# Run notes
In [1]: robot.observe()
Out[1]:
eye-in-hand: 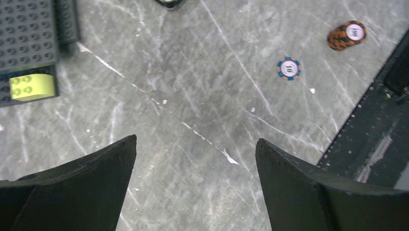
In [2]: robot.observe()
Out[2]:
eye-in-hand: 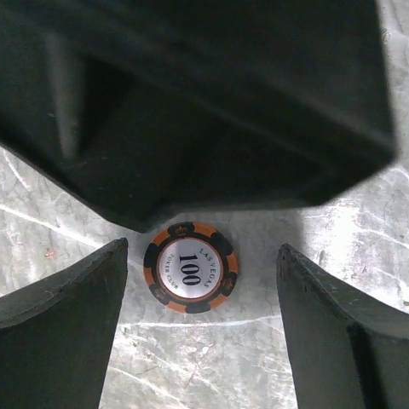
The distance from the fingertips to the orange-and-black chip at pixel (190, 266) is 1.2 centimetres.
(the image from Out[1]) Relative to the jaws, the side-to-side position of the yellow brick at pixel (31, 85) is 24.7 centimetres left.
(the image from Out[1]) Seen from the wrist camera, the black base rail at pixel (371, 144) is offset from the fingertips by 27.9 centimetres right.
